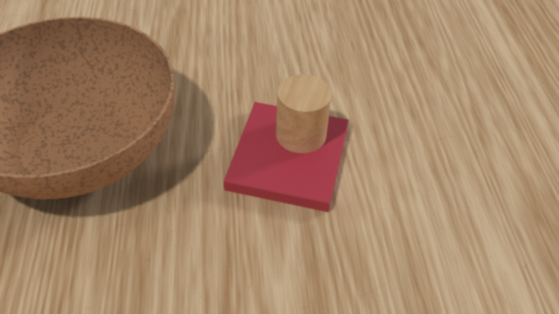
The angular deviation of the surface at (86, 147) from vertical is 90°.
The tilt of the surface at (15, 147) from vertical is 58°.
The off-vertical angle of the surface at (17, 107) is 50°.
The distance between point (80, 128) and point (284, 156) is 14.7 cm.
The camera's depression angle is 49°.
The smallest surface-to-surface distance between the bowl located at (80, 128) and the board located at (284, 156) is 4.7 cm.
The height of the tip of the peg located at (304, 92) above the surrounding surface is 4.0 cm.
